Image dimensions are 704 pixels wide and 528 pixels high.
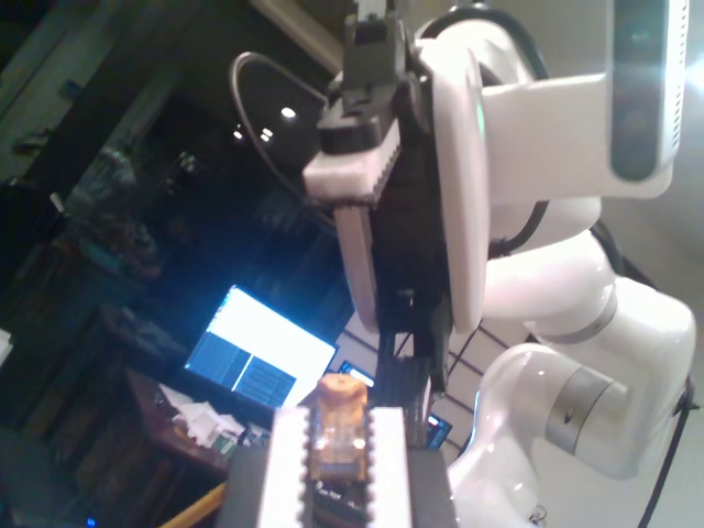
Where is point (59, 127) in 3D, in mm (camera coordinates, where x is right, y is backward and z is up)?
(-1227, -2830, 594)

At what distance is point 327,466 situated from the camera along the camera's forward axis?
0.391ft

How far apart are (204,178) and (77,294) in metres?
0.751

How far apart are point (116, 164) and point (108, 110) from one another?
230mm

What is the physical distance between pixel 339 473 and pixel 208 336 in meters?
2.290

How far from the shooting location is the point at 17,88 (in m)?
2.813

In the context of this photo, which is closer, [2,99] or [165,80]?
[2,99]

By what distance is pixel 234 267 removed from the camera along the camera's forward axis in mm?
3124

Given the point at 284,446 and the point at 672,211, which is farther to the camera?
the point at 672,211

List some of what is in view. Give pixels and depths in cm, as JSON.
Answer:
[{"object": "plug", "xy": [334, 424], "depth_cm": 12.6}]

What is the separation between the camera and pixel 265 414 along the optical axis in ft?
7.865

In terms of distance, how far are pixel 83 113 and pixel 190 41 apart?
585 millimetres

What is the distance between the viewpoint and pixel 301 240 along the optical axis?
325.3 cm

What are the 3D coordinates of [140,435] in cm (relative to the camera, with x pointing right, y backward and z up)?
(-65.1, -206.4, -50.7)

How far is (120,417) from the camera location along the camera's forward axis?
2178mm

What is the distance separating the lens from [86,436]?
7.377 ft

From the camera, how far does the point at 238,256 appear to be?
313.6 cm

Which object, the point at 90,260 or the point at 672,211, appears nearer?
the point at 90,260
